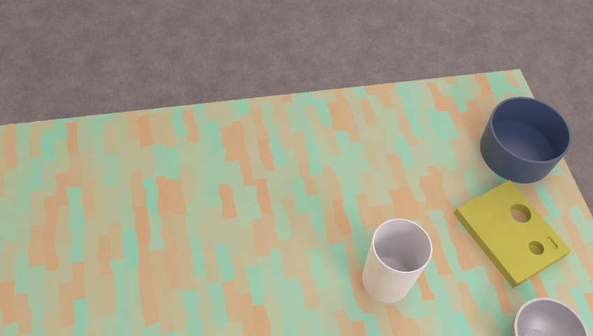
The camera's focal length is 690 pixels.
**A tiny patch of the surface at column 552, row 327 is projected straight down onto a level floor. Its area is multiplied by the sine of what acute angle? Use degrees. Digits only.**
48

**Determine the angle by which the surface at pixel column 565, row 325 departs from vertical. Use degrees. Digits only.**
31

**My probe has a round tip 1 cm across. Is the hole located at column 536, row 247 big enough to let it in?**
Yes.

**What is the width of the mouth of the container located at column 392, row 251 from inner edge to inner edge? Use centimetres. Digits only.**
6

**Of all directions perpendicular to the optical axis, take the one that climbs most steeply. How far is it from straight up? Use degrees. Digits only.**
57

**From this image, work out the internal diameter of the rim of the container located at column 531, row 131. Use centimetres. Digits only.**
10

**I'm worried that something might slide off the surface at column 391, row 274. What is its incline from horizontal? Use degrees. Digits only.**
88

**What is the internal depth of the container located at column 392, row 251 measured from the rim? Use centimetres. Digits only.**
8

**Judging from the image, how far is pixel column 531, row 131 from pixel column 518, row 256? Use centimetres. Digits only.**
20

